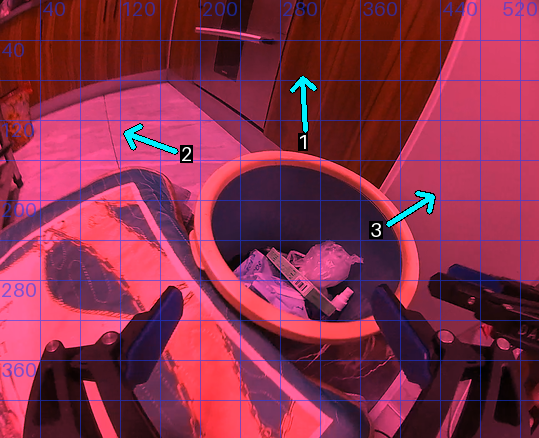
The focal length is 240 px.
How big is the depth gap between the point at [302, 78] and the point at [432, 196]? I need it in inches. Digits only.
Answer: 9.1
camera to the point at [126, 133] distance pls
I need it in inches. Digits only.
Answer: 30.2
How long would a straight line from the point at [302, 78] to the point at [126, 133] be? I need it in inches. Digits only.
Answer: 27.7
